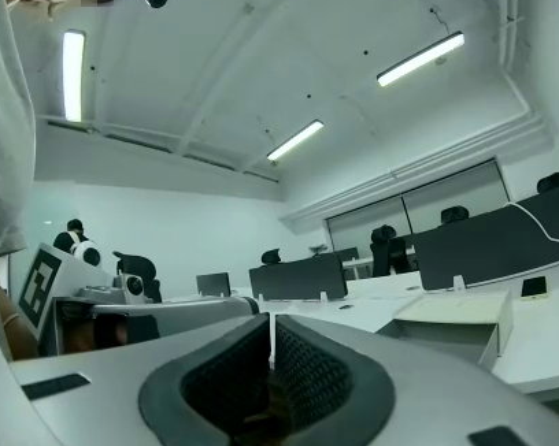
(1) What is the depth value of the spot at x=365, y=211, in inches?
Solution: 165.9
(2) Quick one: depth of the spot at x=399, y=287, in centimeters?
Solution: 98.6
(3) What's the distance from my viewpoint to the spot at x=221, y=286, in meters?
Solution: 1.932
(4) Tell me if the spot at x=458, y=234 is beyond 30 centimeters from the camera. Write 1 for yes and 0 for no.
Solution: 1
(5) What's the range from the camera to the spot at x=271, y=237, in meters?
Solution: 4.684
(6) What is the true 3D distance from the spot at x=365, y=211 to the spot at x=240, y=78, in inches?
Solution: 134.6
